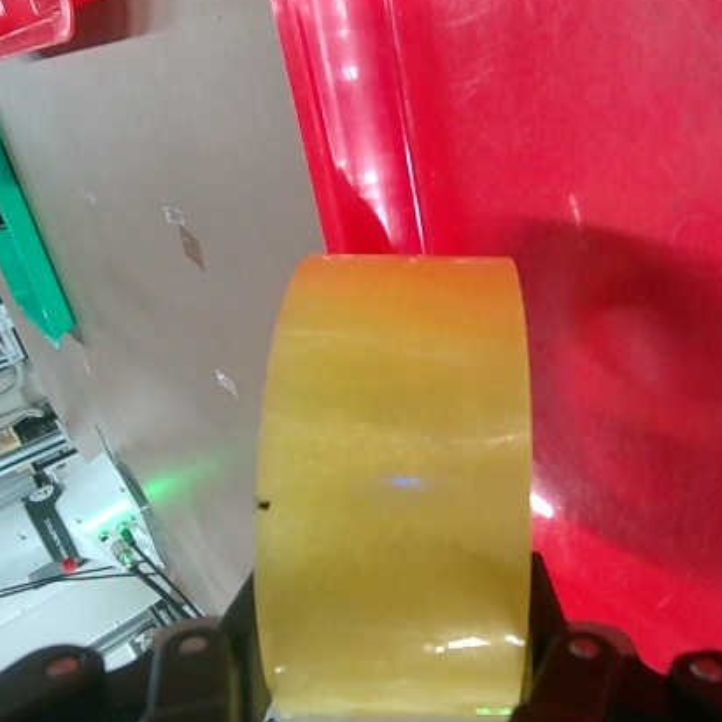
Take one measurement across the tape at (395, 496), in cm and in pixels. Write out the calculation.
True size ≈ 4.7 cm
Edges: (258, 507), (528, 507)
Size in the image = 528 − 258 = 270 px
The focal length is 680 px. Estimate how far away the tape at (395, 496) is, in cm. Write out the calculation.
Distance = focal length × true size / size in the image = 680 × 4.7 / 270 = 11.8 cm
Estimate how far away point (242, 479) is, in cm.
59.0
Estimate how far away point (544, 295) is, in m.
0.22
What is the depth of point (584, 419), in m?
0.23
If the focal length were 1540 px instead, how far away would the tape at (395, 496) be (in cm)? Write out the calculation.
Distance = focal length × true size / size in the image = 1540 × 4.7 / 270 = 26.8 cm
